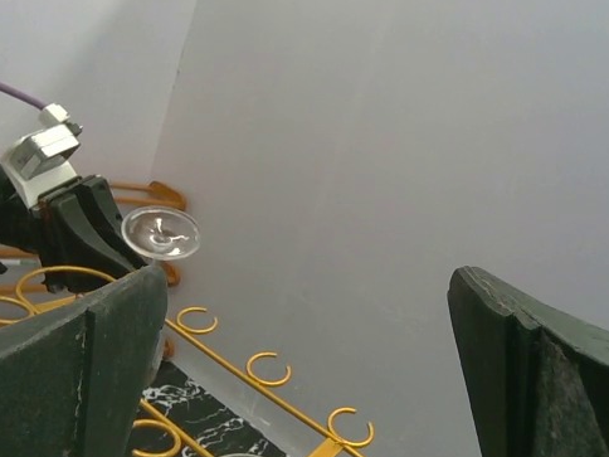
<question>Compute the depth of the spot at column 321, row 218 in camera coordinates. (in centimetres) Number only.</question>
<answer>81.6</answer>
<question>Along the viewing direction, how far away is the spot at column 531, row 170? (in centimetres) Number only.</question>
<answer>64.1</answer>
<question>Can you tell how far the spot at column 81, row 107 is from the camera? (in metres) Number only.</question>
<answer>0.847</answer>
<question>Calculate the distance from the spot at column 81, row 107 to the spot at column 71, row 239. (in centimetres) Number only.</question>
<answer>49.0</answer>
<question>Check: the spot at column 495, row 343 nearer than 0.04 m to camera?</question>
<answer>No</answer>
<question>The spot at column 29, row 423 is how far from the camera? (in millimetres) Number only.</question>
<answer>82</answer>
